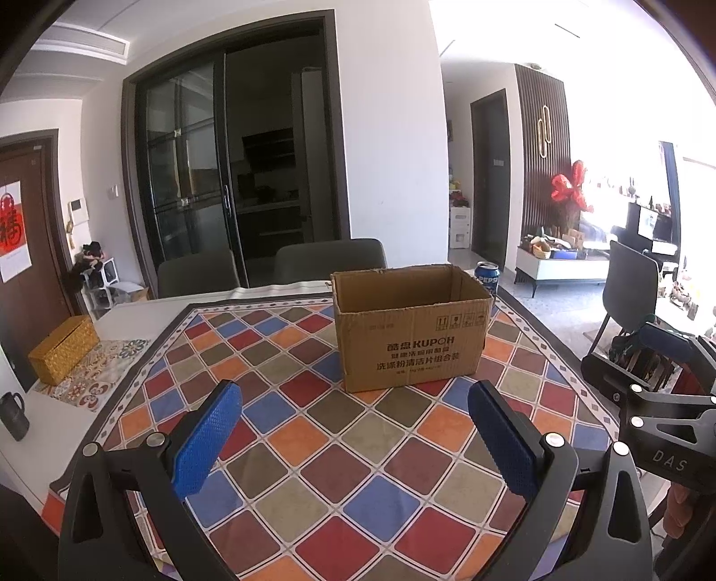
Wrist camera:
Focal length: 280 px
What depth would a depth sensor at the camera report for pixel (427,532)?
=> 21.3 cm
Please tell me the depth of the checkered tablecloth at (313,429) as seen from the camera.
=> 36.3 cm
Can you tell how far the can at (487,275) is from the camera?
=> 58.9 cm
Estimate the depth separation of pixel (511,275) relative to pixel (470,381).
=> 218.7 cm
Looking at this photo, what's the depth of the box at (412,326)?
=> 37.2 cm
Now determine: pixel (522,389) or pixel (205,377), which is farther from the camera?
=> pixel (205,377)
Looking at this photo, what's the depth of pixel (164,442)?
=> 6.3 cm
